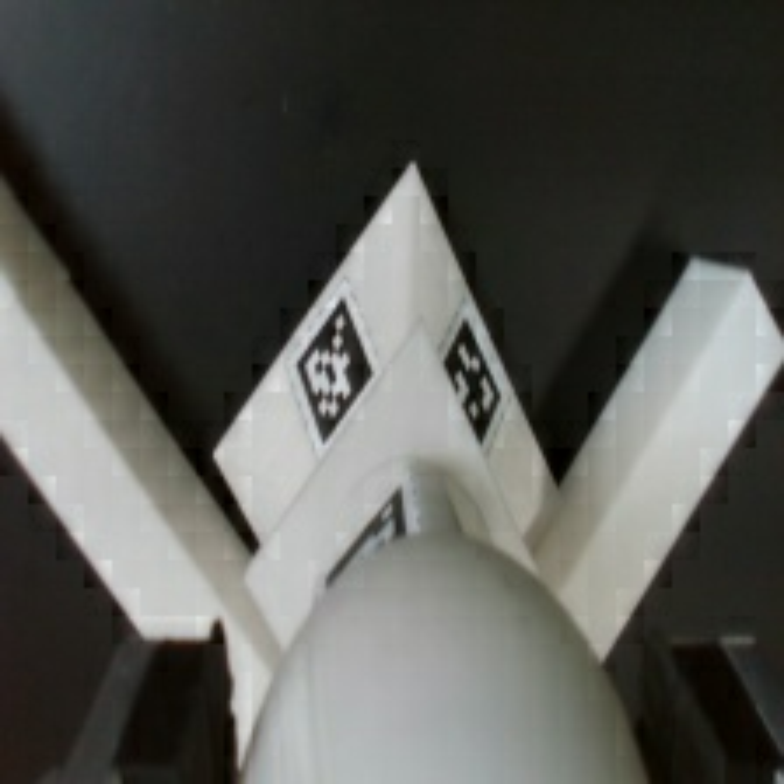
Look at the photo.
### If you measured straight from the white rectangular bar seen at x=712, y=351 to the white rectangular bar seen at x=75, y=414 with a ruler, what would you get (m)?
Between the white rectangular bar seen at x=712, y=351 and the white rectangular bar seen at x=75, y=414, the distance is 0.189 metres.

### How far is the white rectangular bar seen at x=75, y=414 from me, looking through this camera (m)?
The white rectangular bar seen at x=75, y=414 has a depth from the camera of 0.162 metres.

